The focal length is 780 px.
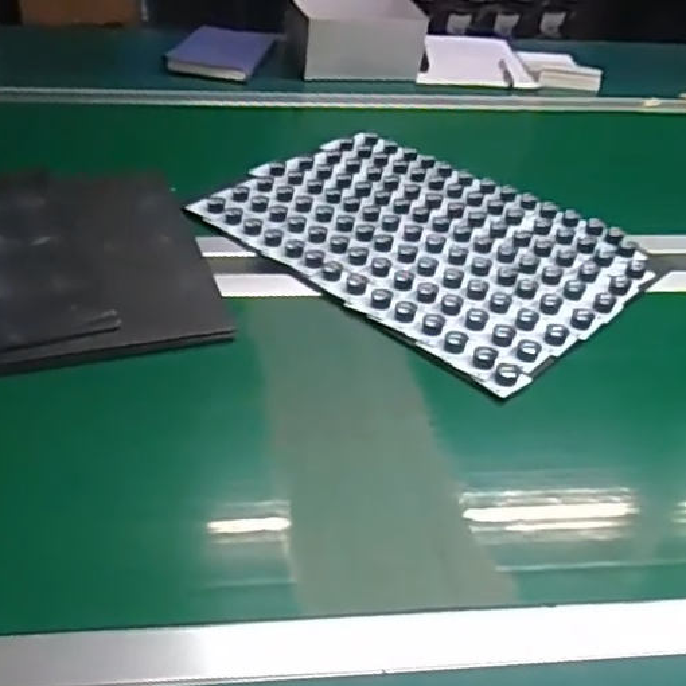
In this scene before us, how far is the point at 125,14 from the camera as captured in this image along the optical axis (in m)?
2.584

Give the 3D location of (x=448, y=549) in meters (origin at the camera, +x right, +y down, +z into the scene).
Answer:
(0.081, 0.161, 0.600)

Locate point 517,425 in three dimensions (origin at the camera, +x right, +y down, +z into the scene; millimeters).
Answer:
(161, 79, 743)

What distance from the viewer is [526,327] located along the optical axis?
81.7 cm

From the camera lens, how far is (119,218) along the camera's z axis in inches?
35.34

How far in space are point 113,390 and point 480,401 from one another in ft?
1.109

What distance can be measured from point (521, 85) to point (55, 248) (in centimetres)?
88.9

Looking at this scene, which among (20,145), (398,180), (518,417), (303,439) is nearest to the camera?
(303,439)

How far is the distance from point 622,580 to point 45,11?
8.182ft

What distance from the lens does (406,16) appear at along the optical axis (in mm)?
1353

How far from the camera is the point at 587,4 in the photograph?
2627mm

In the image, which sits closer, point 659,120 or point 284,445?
point 284,445

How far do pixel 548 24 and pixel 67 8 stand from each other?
1.514m

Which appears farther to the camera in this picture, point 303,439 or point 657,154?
point 657,154

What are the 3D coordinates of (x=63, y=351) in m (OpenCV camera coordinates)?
(-0.262, 0.008, 0.707)

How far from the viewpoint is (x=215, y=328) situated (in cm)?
77.4

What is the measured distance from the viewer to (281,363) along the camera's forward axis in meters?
0.743

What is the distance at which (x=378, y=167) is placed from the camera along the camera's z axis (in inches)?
42.33

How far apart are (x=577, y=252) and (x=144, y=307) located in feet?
1.631

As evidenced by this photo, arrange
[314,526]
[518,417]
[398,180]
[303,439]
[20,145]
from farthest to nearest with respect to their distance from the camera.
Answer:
1. [20,145]
2. [398,180]
3. [518,417]
4. [303,439]
5. [314,526]

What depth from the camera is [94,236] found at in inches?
33.71

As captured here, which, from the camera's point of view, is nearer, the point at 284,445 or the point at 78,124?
the point at 284,445

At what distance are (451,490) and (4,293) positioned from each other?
0.476 m
